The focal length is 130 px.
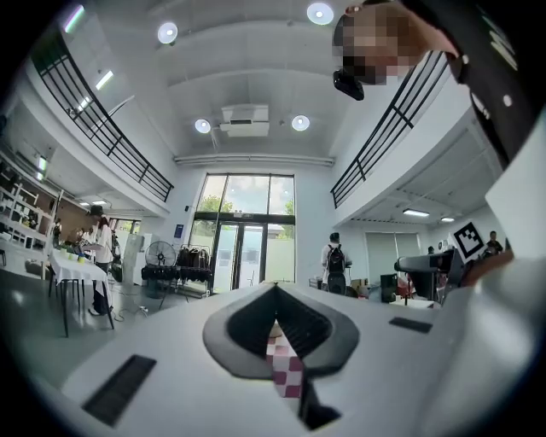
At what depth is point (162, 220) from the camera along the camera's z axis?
3782mm

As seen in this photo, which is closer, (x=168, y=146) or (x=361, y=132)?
(x=361, y=132)

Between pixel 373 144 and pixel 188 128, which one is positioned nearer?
pixel 373 144

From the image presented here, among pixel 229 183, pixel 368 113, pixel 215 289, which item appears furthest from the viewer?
pixel 229 183

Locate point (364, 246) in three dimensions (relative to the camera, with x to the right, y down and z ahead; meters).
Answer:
(2.989, 0.926, 3.674)

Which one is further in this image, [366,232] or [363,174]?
[366,232]

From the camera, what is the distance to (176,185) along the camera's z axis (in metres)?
4.29

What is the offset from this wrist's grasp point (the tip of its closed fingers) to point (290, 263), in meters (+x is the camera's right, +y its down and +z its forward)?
(0.486, 1.311, 3.622)

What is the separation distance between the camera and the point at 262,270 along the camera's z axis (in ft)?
11.92

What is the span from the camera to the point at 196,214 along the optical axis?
13.634 ft

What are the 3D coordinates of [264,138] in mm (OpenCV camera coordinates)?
(-363, -3139, 4572)

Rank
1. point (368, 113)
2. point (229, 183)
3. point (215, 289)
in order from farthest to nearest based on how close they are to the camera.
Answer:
point (229, 183), point (215, 289), point (368, 113)

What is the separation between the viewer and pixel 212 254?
12.253ft

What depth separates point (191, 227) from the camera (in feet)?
13.02

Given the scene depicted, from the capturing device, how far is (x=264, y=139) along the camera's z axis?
4607 millimetres

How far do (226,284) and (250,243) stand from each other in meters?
1.46

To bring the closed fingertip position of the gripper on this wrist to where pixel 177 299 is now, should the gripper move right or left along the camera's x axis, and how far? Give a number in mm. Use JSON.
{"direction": "left", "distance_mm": 2523}

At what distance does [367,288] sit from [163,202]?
6.83 meters

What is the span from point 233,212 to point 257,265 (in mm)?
1873

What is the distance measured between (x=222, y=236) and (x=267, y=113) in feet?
13.46

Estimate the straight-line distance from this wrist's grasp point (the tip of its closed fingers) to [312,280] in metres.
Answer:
3.22

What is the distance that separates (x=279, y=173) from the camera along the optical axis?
4793 millimetres

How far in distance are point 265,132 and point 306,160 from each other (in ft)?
5.66

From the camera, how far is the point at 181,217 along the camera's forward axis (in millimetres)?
3858

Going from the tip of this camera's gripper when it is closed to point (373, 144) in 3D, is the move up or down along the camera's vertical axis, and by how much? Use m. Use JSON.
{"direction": "up", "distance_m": 1.703}

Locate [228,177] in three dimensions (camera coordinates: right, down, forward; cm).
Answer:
(-179.8, -158.2, 474.4)

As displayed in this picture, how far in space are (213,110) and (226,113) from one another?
1108 mm
